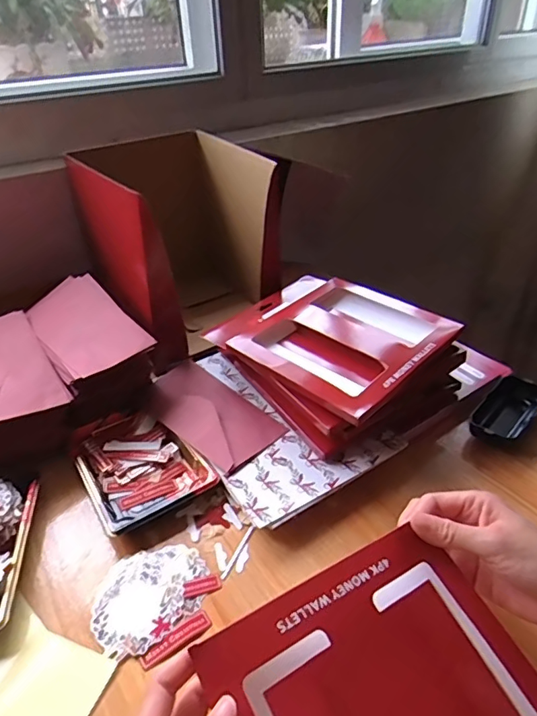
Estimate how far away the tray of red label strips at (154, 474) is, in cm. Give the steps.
Endpoints: (98, 518), (208, 463)
Physical span ≈ 13.0 cm
Span in the image = √((208 − 98)² + (518 − 463)²) = 123 px
Focal length ≈ 500 px
Distance from the camera = focal length × physical span ÷ span in the image = 500 × 13.0 ÷ 123 = 52.8 cm
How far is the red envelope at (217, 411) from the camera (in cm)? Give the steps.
Endpoints: (156, 378), (260, 452)
Physical span ≈ 14.5 cm
Span in the image = √((260 − 156)² + (452 − 378)²) = 128 px
Distance from the camera = focal length × physical span ÷ span in the image = 500 × 14.5 ÷ 128 = 56.6 cm
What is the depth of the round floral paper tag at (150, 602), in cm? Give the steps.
Endpoints: (95, 638), (198, 552)
Physical span ≈ 11.4 cm
Span in the image = √((198 − 95)² + (638 − 552)²) = 134 px
Distance from the camera = focal length × physical span ÷ span in the image = 500 × 11.4 ÷ 134 = 42.5 cm
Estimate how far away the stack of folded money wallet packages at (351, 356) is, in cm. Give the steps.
Endpoints: (285, 421), (460, 323)
Physical span ≈ 24.0 cm
Span in the image = √((460 − 285)² + (421 − 323)²) = 201 px
Distance from the camera = focal length × physical span ÷ span in the image = 500 × 24.0 ÷ 201 = 59.7 cm
